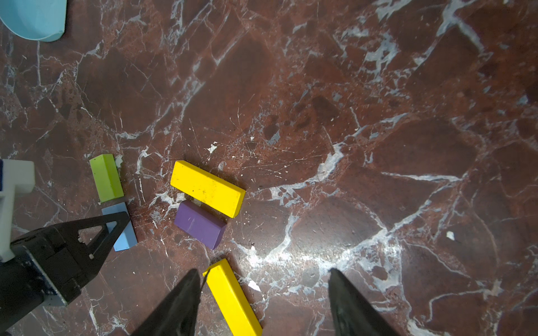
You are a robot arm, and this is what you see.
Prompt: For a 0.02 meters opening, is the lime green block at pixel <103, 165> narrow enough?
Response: no

